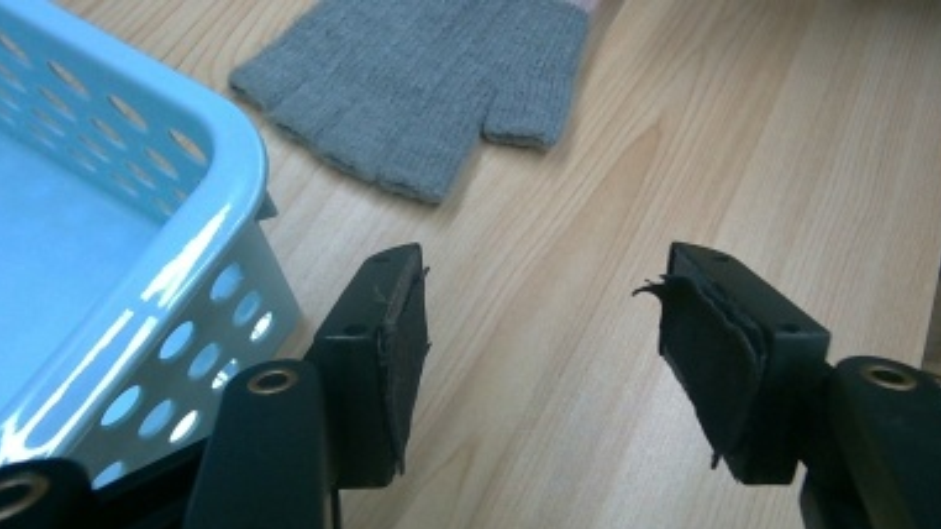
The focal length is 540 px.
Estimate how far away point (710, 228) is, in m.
0.20
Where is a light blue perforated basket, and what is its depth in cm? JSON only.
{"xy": [139, 300], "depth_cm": 8.2}
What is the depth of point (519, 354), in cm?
17.2
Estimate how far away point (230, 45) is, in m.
0.20
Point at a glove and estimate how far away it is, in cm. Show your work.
Location: (391, 77)
Edge pixels: (250, 101), (571, 101)
Apparent size = 571 − 250 = 321 px
True size ≈ 11.7 cm
Distance = focal length × true size / apparent size = 540 × 11.7 / 321 = 19.7 cm
